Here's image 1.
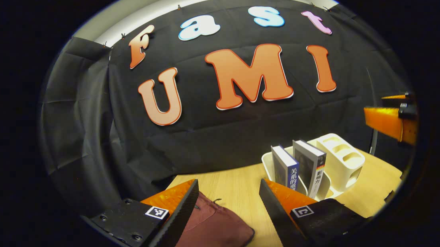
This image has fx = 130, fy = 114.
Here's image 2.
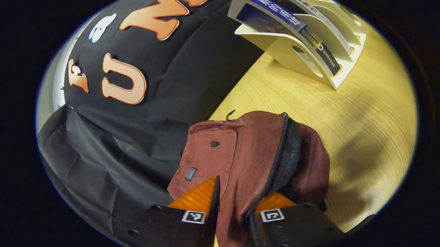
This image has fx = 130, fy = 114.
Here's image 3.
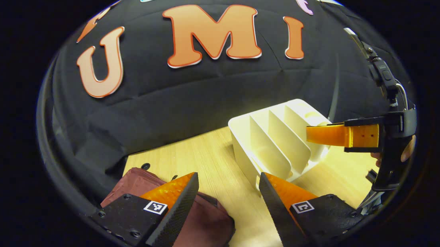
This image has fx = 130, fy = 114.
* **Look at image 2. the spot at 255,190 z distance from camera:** 3.9 in
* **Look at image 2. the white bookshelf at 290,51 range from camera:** 6.3 in
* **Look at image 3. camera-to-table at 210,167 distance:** 18.0 in
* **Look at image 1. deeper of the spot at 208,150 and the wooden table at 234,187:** The spot at 208,150
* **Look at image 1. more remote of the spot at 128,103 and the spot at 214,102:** The spot at 128,103
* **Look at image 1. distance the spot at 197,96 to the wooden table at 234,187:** 20.0 in
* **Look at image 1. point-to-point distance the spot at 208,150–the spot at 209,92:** 13.1 in
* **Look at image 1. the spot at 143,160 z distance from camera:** 27.7 in
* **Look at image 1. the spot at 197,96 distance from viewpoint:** 22.5 in
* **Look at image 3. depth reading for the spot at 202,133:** 25.1 in
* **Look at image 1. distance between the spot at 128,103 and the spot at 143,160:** 17.3 in
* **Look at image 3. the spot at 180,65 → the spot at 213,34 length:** 6.9 in
